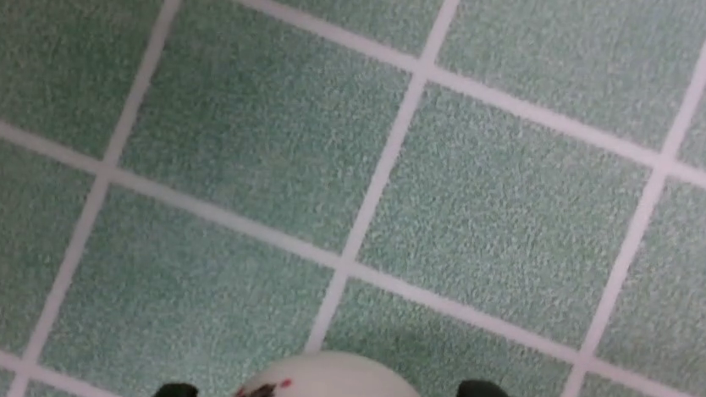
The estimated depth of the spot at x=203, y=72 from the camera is 142mm.
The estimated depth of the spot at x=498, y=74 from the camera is 146mm.
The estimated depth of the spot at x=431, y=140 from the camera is 144mm.
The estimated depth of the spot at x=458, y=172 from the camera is 145mm.
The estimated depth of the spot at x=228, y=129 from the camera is 142mm.
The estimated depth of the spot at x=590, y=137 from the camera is 147mm.
